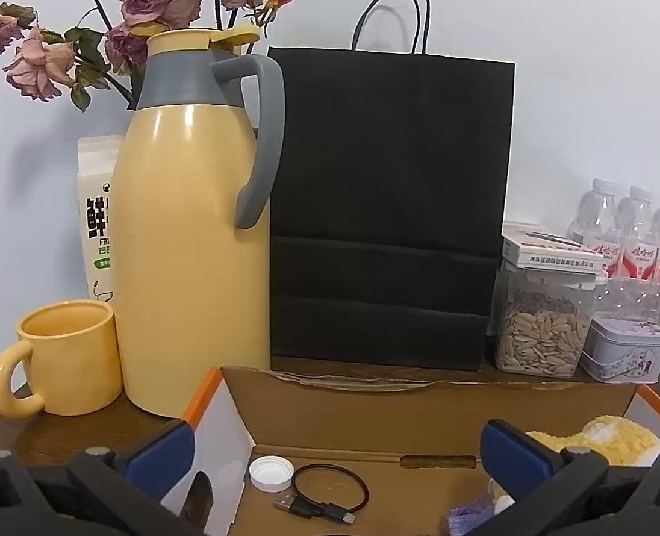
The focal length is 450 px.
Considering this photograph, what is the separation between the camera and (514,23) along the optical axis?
1.575 ft

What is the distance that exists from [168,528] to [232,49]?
0.34 meters

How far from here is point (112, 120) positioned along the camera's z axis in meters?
0.56

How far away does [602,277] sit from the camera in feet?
1.34

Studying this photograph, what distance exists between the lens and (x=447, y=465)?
0.30 metres

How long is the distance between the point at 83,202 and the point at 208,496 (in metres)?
0.31

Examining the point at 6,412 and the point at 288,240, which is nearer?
the point at 6,412

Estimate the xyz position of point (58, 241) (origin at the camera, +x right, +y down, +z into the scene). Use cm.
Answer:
(-42.0, -5.1, 60.6)

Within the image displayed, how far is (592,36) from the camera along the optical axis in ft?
1.54

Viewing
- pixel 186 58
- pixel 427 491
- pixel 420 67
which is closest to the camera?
pixel 427 491

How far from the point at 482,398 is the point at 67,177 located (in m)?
0.62

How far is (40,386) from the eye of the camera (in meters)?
0.32

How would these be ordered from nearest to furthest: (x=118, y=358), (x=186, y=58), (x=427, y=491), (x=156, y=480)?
1. (x=156, y=480)
2. (x=427, y=491)
3. (x=186, y=58)
4. (x=118, y=358)

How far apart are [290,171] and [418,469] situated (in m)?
0.30

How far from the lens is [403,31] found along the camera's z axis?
1.631ft

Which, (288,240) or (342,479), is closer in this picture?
(342,479)

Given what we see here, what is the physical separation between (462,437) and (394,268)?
0.648 ft

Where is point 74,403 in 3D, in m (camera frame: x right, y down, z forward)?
(-0.221, 0.111, 0.329)

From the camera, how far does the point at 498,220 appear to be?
1.397 ft

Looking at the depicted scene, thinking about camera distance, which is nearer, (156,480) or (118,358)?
(156,480)

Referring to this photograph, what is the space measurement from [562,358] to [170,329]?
1.304 feet

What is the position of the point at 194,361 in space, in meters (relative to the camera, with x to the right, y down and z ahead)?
(-0.106, 0.071, 0.334)

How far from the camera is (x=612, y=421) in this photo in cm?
20.2
